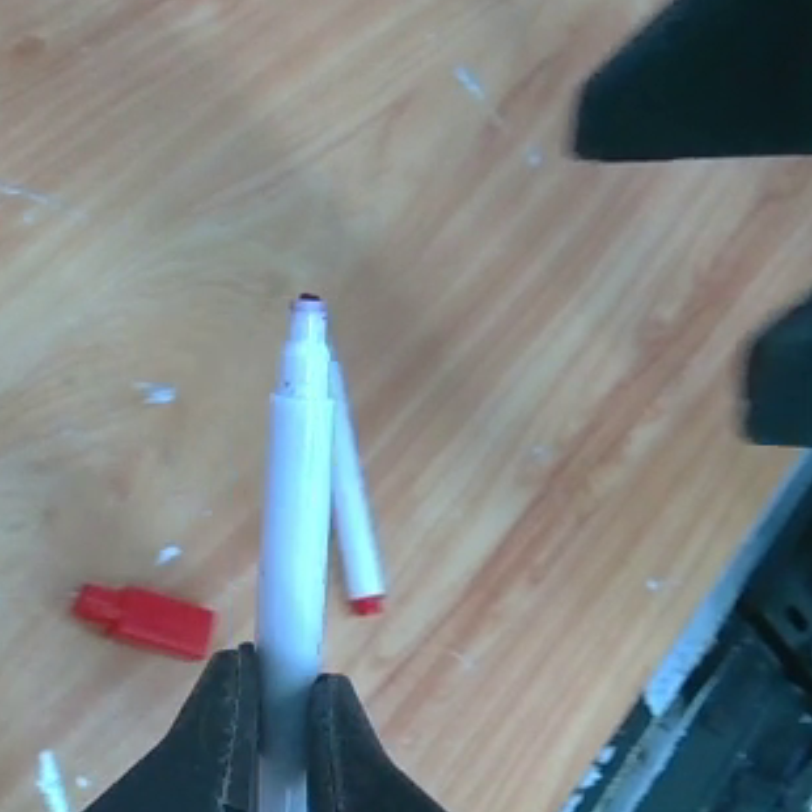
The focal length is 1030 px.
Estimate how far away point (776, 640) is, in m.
0.345
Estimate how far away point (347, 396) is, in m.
0.296
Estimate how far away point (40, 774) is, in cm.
24.4
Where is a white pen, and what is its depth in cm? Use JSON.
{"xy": [302, 407], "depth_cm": 13.4}
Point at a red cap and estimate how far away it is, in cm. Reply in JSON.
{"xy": [145, 616], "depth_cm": 24.9}
